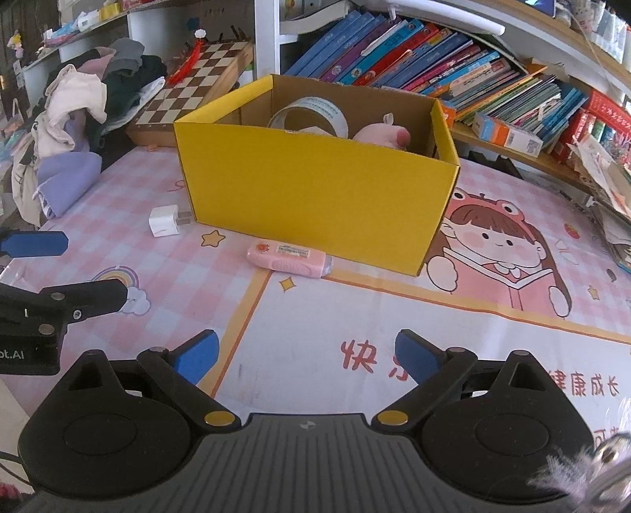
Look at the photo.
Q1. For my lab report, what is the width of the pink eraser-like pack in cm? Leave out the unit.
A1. 2.5

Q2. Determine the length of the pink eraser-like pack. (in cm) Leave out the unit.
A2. 7.3

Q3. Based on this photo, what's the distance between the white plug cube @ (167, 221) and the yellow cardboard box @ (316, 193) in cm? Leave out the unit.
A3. 15.7

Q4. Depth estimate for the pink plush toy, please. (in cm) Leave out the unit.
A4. 30.9

